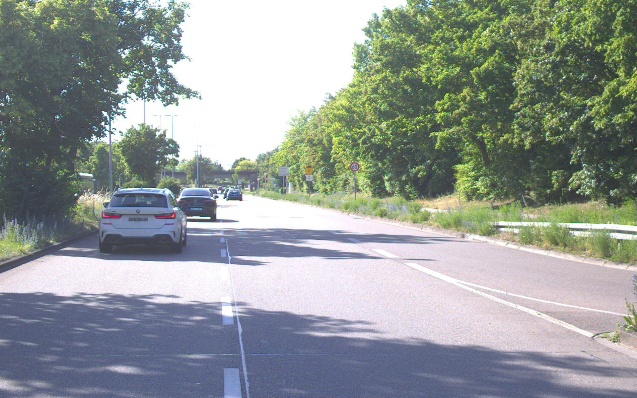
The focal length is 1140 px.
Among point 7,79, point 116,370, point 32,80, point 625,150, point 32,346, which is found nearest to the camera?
point 116,370

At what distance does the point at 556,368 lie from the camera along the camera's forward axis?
958 cm

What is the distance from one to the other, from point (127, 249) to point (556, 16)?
18.0 m

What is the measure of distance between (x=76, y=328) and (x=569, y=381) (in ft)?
17.7

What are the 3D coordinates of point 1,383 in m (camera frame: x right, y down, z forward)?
(-2.38, 1.42, 8.59)

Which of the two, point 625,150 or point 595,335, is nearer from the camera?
point 595,335

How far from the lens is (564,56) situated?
3479cm

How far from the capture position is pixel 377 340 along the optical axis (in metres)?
11.2

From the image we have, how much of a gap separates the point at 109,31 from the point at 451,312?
22.6 m

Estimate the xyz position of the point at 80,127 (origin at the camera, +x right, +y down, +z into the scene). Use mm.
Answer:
(-7006, -1993, 33698)

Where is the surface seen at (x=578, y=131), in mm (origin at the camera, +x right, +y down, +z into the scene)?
(8545, -2043, 37006)

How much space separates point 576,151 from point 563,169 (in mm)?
1388

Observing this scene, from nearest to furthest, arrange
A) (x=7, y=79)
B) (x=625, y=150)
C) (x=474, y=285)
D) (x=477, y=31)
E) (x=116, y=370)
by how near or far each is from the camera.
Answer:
(x=116, y=370) → (x=474, y=285) → (x=7, y=79) → (x=625, y=150) → (x=477, y=31)

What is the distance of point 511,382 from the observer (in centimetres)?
883

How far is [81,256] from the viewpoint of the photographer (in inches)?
923

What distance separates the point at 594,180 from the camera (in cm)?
3872

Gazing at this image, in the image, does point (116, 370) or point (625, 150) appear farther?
point (625, 150)

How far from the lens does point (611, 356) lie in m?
10.2

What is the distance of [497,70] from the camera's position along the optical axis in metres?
45.9

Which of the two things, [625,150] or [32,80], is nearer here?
[32,80]

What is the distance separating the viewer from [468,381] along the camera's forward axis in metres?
8.91

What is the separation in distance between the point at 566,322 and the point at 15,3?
21.5 m

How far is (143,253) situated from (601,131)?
59.1 ft
